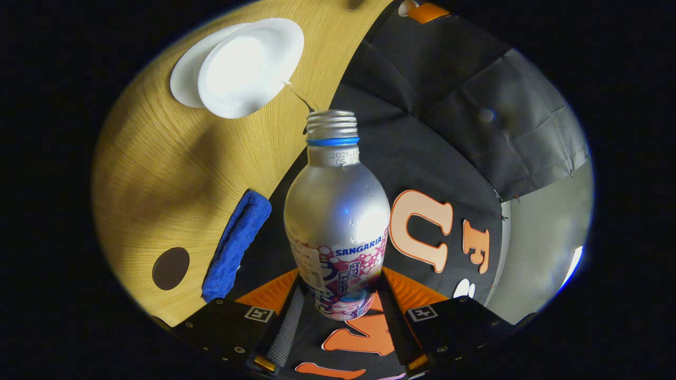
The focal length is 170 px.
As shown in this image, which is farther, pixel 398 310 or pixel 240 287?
pixel 240 287

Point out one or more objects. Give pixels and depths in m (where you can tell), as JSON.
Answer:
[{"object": "bottle", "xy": [336, 211], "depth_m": 0.073}, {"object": "cup", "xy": [249, 66]}]

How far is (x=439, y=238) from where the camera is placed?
1.877 ft

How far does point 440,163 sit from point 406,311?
87.5cm

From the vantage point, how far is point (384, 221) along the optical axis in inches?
3.31

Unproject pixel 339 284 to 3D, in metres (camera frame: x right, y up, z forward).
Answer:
(0.000, -0.060, 0.088)

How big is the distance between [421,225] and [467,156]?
0.745m

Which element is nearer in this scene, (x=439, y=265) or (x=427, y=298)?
(x=427, y=298)

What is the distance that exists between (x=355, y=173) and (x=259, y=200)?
0.346 metres

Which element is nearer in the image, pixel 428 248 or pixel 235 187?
pixel 235 187

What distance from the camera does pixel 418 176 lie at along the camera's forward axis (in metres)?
0.673

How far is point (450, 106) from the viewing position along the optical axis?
57.4 centimetres

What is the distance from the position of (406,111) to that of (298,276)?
967 millimetres

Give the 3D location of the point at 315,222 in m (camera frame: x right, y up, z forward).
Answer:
(-0.011, -0.014, 0.074)

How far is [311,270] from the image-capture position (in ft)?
0.286

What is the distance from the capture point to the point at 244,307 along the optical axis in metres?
0.061

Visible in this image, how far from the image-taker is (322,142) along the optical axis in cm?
7.5

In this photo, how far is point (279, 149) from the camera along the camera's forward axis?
15.38 inches
